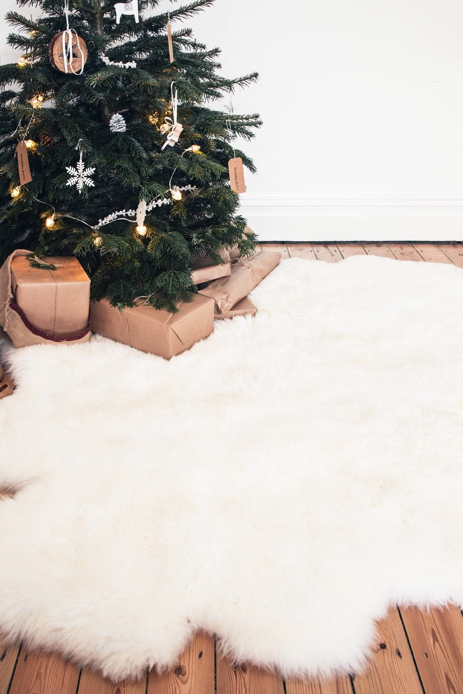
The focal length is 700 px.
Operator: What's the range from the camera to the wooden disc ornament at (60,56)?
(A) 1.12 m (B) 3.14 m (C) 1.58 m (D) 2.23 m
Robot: C
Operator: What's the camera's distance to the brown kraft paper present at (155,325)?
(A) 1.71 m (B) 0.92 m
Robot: A
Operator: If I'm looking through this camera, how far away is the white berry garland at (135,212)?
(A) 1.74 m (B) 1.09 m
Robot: A
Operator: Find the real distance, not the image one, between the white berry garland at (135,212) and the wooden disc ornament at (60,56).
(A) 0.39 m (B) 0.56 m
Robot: A
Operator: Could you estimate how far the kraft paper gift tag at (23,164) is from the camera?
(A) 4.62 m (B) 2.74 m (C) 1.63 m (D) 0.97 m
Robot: C
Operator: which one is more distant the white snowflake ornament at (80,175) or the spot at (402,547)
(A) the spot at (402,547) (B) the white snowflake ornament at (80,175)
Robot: B
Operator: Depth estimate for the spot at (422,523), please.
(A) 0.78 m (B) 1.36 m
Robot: B
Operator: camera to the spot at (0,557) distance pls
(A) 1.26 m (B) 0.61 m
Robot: A
